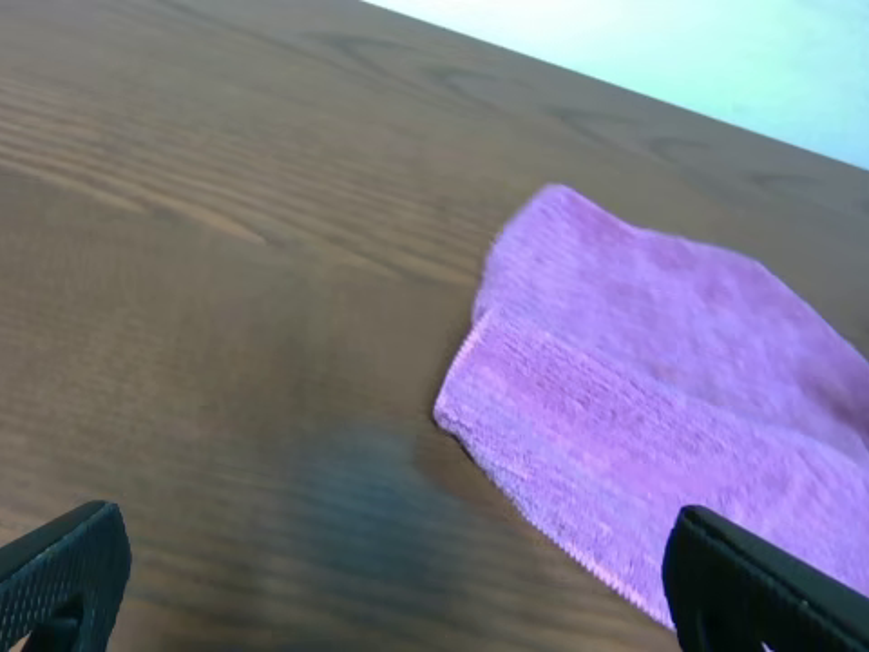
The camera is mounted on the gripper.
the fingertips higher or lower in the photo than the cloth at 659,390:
lower
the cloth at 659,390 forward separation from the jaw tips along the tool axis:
20.0 centimeters
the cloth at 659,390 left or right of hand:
right
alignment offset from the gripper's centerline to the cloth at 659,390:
14.6 centimeters right, then 9.8 centimeters down
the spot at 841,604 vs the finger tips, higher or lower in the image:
lower
